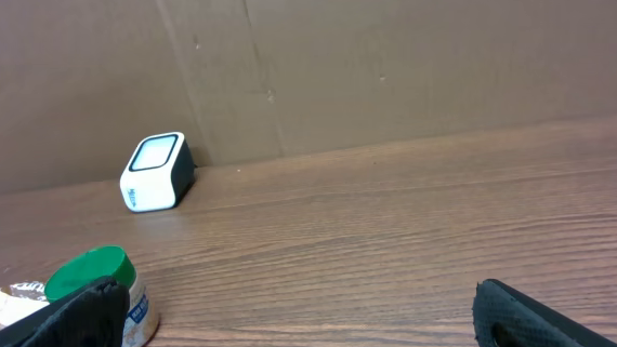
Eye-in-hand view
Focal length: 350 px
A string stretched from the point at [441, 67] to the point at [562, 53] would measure 17.2 centimeters.
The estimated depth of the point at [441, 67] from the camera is 55.0 centimeters.
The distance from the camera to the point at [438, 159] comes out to 52.8 centimeters.
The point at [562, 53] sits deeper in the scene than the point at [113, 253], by 19.5 centimeters.
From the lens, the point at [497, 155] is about 50.2 centimeters away.
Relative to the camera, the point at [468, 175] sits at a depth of 47.1 centimeters.
